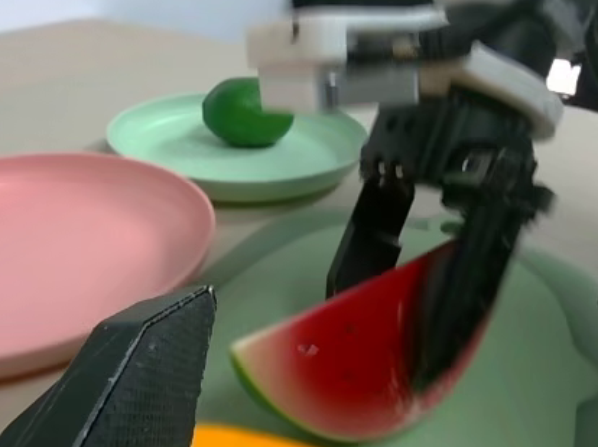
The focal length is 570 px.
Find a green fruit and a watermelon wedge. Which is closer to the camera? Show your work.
Green fruit: at (234, 116), depth ≈ 43.3 cm
Watermelon wedge: at (321, 353), depth ≈ 19.3 cm
Compare the depths: 19.3 < 43.3
Closer: watermelon wedge
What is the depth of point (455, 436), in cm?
21.4
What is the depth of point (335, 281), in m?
0.25
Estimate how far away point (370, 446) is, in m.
0.21
